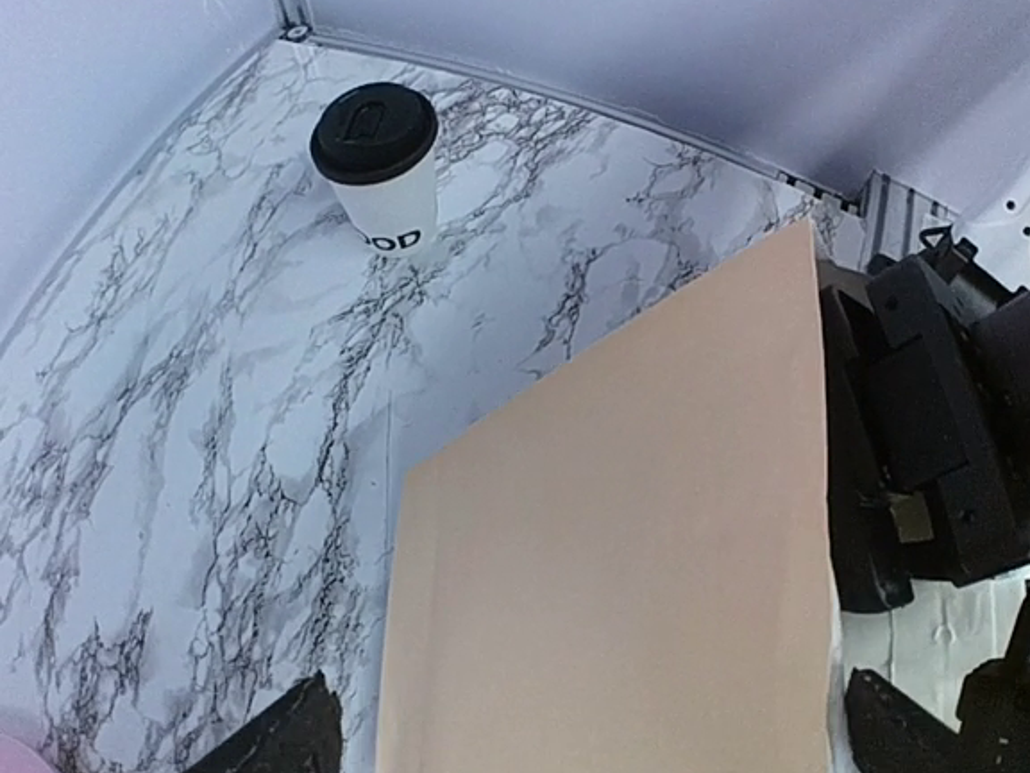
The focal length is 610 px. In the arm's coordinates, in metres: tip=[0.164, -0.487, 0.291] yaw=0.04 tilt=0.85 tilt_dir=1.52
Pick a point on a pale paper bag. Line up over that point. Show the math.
Pale paper bag: pixel (610, 620)
Spot straight below the gripper: (570, 696)
Error right in the image: about 0.010 m
Error up in the image: about 0.021 m
Image right, in the arm's axes = (cos(yaw), sin(yaw)) = (cos(0.04), sin(0.04)) = (0.999, 0.040)
Image up, in the arm's axes = (-sin(yaw), cos(yaw)) = (-0.040, 0.999)
Move = error right * image right + error up * image up = 0.010 * (0.999, 0.040) + 0.021 * (-0.040, 0.999) = (0.009, 0.021) m
New position = tip + move = (0.164, -0.487) + (0.009, 0.021) = (0.173, -0.466) m
Distance to move = sqrt(0.009^2 + 0.021^2) = 0.023 m
Lined up before the move (within 0.02 m)? 0.023 >= 0.02, so no
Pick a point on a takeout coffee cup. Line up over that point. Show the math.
Takeout coffee cup: pixel (376, 136)
Spot straight below the gripper: (570, 696)
Error right in the image: about -0.119 m
Error up in the image: about 0.311 m
Image right, in the arm's axes = (cos(yaw), sin(yaw)) = (cos(0.04), sin(0.04)) = (0.999, 0.040)
Image up, in the arm's axes = (-sin(yaw), cos(yaw)) = (-0.040, 0.999)
Move = error right * image right + error up * image up = -0.119 * (0.999, 0.040) + 0.311 * (-0.040, 0.999) = (-0.131, 0.306) m
New position = tip + move = (0.164, -0.487) + (-0.131, 0.306) = (0.033, -0.181) m
Distance to move = sqrt((-0.131)^2 + 0.306^2) = 0.333 m
Lined up before the move (within 0.02 m)? 0.333 >= 0.02, so no
